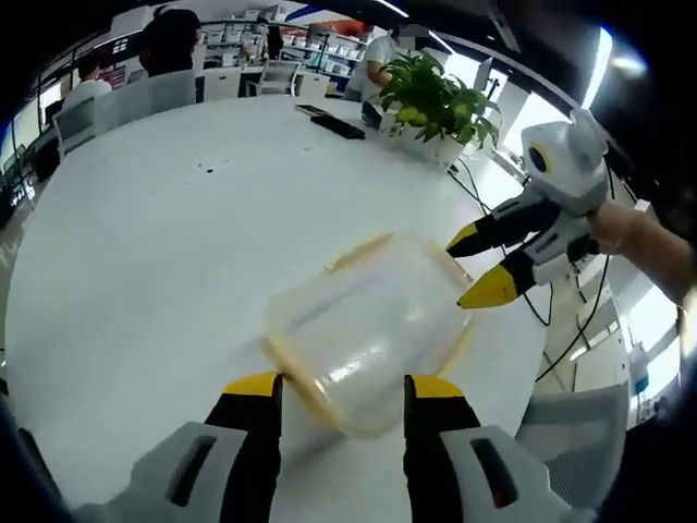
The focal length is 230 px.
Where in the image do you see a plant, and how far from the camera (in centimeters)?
(436, 104), 45.2 centimeters

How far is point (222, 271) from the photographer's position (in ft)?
0.698

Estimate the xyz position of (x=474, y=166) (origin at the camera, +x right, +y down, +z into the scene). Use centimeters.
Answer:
(59.3, -47.3, 85.6)

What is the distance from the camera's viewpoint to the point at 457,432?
0.179ft

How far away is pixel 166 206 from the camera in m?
0.238

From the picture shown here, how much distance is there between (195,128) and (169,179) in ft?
0.873

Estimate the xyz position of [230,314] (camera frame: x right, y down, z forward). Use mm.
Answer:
(-104, 41, 190)

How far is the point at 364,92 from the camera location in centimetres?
106.1

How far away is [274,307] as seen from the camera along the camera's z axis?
0.208 m

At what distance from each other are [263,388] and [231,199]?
0.887ft

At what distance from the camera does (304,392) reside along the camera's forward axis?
0.168 meters

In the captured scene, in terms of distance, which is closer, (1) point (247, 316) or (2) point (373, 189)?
(1) point (247, 316)

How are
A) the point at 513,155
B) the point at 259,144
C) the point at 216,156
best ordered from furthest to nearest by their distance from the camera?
the point at 513,155 → the point at 259,144 → the point at 216,156

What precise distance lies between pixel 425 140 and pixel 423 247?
0.399 metres

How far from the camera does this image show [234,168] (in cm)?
32.7

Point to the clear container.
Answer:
[365, 332]

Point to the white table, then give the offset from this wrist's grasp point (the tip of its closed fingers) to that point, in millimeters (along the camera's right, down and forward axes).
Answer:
(163,251), offset (-202, -71, 77)

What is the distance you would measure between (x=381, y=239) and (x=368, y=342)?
0.152 meters

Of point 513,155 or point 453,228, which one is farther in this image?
point 513,155

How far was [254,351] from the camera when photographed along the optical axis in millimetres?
177
